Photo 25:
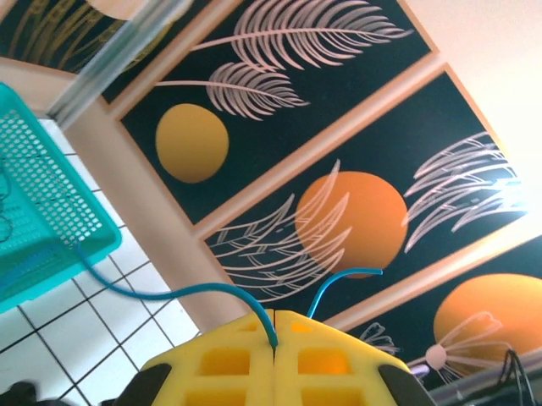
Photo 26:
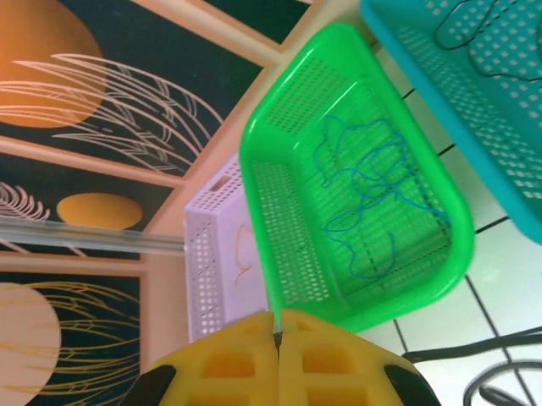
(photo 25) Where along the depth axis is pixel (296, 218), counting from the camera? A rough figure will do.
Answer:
73cm
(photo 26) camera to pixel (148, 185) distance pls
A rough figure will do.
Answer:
72cm
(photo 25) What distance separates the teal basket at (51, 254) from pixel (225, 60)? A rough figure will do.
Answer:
50cm
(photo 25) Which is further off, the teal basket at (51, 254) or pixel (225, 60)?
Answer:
pixel (225, 60)
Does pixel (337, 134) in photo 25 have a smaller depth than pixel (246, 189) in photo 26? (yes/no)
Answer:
no
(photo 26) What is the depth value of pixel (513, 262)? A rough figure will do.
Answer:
32cm
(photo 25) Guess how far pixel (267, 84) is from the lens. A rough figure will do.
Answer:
69cm
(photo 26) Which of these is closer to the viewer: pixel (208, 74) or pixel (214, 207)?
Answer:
pixel (208, 74)
